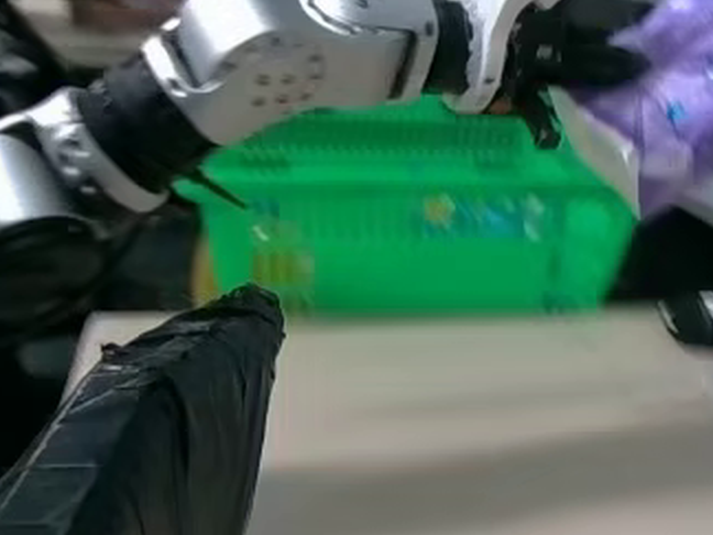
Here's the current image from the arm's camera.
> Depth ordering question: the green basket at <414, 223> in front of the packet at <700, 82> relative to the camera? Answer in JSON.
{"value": false}
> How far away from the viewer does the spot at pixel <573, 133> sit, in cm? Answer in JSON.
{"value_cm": 45.6}
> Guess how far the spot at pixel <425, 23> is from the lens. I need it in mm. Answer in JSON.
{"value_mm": 393}
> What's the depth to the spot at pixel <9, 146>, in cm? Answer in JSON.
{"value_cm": 39.0}
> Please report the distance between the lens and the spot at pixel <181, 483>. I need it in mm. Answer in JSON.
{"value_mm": 74}
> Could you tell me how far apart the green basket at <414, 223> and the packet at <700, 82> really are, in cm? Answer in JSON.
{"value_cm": 29.4}
